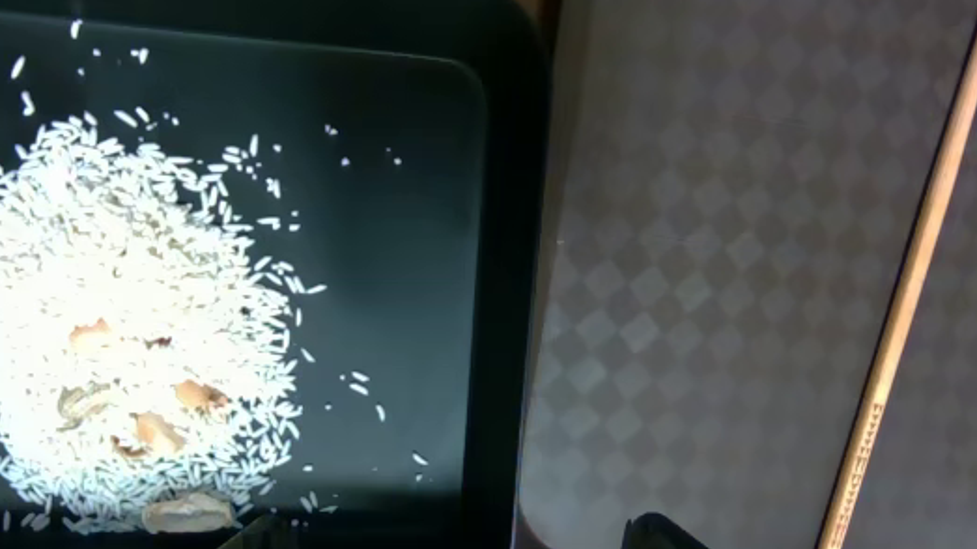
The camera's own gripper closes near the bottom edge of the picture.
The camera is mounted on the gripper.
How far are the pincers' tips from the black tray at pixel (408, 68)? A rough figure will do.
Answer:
156 millimeters
